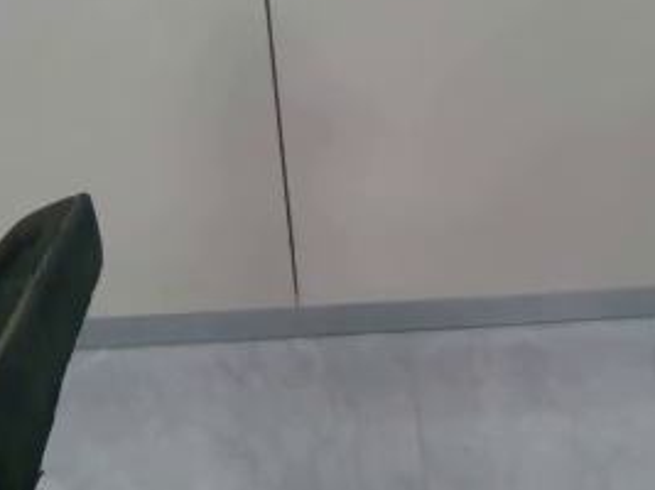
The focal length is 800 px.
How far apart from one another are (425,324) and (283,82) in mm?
413

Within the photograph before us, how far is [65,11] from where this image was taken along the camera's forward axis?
59.7 cm

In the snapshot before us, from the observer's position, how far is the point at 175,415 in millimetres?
880

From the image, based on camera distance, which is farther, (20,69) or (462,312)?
(462,312)

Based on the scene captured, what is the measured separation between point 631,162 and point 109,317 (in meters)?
0.542

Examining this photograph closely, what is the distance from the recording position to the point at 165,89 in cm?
64.8

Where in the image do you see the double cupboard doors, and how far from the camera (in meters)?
[273, 25], 0.615 meters

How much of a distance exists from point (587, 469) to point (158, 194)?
0.510 m

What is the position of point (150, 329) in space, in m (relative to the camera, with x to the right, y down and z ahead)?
(-0.210, 0.100, 0.943)

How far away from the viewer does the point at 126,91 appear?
2.127ft

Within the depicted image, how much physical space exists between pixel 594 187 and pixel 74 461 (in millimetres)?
594

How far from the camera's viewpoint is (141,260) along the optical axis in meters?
0.783

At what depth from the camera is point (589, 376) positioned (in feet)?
2.949

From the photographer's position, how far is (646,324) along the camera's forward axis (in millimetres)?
949

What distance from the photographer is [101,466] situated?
2.710 feet

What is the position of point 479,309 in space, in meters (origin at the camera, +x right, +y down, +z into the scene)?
(0.180, 0.078, 0.950)

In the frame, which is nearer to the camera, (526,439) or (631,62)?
(631,62)
